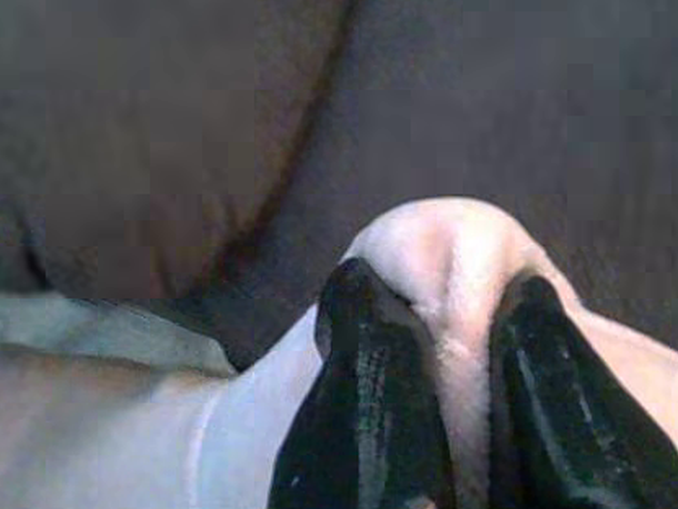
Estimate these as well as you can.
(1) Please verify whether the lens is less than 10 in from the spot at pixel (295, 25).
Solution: yes
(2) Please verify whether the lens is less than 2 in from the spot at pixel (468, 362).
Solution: no
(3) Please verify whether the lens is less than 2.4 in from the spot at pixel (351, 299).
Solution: no
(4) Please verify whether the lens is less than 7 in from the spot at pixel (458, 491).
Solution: yes
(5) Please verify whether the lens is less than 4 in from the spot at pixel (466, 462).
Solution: yes
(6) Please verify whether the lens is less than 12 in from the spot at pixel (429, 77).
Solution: yes
